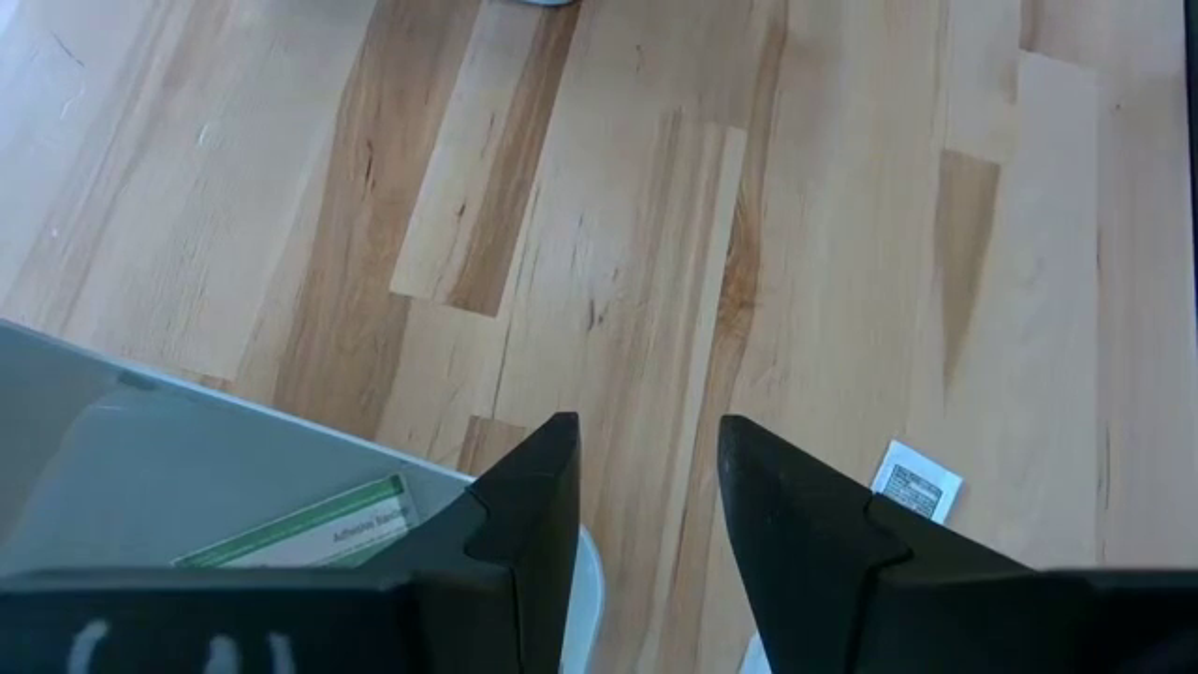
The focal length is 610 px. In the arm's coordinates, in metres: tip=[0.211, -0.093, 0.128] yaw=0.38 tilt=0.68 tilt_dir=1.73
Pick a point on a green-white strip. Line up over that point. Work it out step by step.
Green-white strip: at (300, 528)
Going straight down, the gripper lands at: (572, 492)
Offset right in the picture: about -0.096 m
Offset up in the picture: about -0.014 m
Picture right, in the arm's axes = (cos(yaw), sin(yaw)) = (cos(0.38), sin(0.38)) = (0.929, 0.371)
Picture up, in the arm's axes = (-sin(yaw), cos(yaw)) = (-0.371, 0.929)
Move = offset right * picture right + offset up * picture up = -0.096 * (0.929, 0.371) + (-0.014) * (-0.371, 0.929) = (-0.084, -0.049) m
Goal = tip + move = (0.211, -0.093) + (-0.084, -0.049) = (0.127, -0.142) m
Length of the move = sqrt((-0.084)^2 + (-0.049)^2) = 0.097 m
Lined up already (within 0.02 m)? 0.097 >= 0.02, so no
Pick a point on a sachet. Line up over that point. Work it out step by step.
Sachet: at (914, 489)
Going straight down, the gripper lands at: (572, 492)
Offset right in the picture: about 0.139 m
Offset up in the picture: about 0.002 m
Picture right, in the arm's axes = (cos(yaw), sin(yaw)) = (cos(0.38), sin(0.38)) = (0.929, 0.371)
Picture up, in the arm's axes = (-sin(yaw), cos(yaw)) = (-0.371, 0.929)
Move = offset right * picture right + offset up * picture up = 0.139 * (0.929, 0.371) + 0.002 * (-0.371, 0.929) = (0.128, 0.053) m
Goal = tip + move = (0.211, -0.093) + (0.128, 0.053) = (0.339, -0.040) m
Length of the move = sqrt(0.128^2 + 0.053^2) = 0.139 m
Lined up already (within 0.02 m)? 0.139 >= 0.02, so no
